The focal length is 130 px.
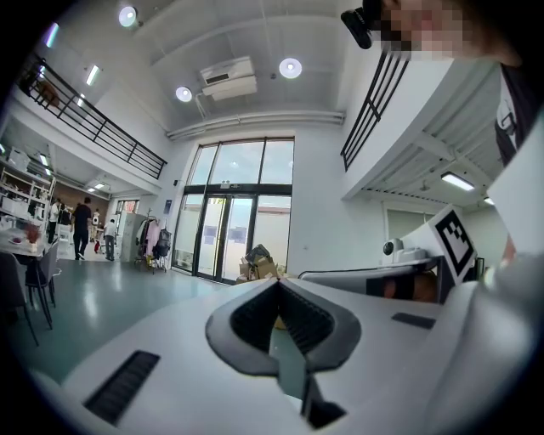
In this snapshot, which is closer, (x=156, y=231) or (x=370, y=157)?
(x=370, y=157)

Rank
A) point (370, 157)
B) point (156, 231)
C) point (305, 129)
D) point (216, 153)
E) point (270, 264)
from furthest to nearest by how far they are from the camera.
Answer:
point (216, 153), point (305, 129), point (156, 231), point (270, 264), point (370, 157)

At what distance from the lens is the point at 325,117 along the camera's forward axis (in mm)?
2945

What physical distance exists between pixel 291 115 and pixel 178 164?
13.109 ft

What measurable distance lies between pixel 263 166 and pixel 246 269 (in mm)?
2784

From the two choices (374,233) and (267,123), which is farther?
(267,123)

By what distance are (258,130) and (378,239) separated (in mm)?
4422

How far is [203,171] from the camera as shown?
154.27 inches

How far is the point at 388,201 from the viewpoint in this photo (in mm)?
2587

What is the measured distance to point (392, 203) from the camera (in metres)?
2.57

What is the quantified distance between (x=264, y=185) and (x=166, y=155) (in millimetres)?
4192

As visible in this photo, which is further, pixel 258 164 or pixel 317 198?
pixel 258 164

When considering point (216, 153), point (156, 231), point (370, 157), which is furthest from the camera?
point (216, 153)

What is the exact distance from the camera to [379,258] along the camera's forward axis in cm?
235.2

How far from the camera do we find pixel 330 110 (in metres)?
3.08

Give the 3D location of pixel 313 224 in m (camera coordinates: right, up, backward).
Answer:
(0.880, -0.189, -2.763)

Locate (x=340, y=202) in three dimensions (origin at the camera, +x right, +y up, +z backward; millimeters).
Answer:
(1548, 316, -2761)

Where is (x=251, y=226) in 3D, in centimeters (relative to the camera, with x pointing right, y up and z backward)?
(-56.5, -25.9, -320.2)

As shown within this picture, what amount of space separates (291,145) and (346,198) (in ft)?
7.42

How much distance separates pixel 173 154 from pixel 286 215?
15.654 feet

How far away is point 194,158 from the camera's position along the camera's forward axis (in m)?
3.98

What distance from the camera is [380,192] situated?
2587mm

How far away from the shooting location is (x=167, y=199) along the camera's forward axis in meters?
3.42
